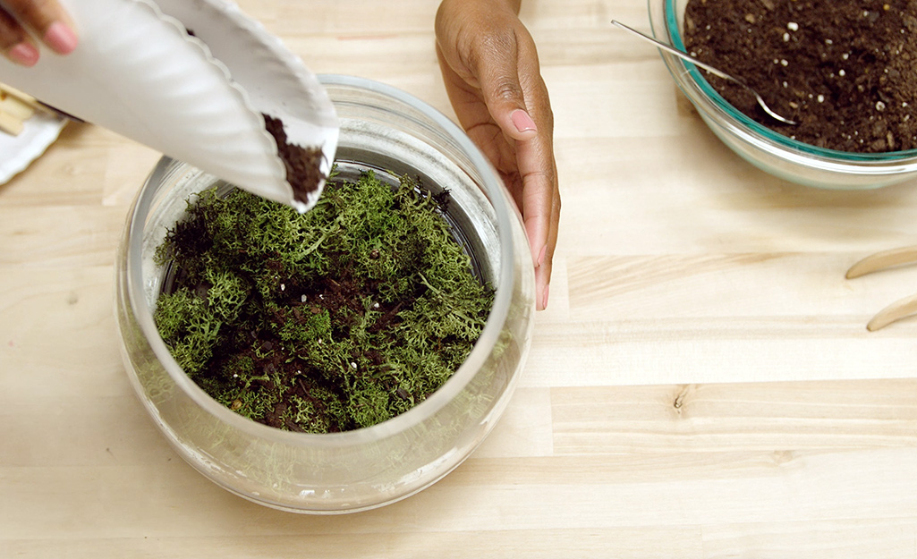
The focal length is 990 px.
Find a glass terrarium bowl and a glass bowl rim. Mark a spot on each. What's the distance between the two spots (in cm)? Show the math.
Glass terrarium bowl: pixel (394, 439), depth ≈ 50.1 cm
Glass bowl rim: pixel (418, 410), depth ≈ 47.9 cm
Gap in the image plane ≈ 2.2 cm
Depth gap = 50.1 − 47.9 = 2.2 cm
Total distance = √(gap in the image plane² + depth gap²) = √(2.2² + 2.2²) = 3.1 cm
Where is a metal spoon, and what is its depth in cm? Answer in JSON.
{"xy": [707, 69], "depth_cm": 67.3}
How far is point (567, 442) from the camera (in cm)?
61.7
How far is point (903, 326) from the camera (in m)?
0.660
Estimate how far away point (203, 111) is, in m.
0.423
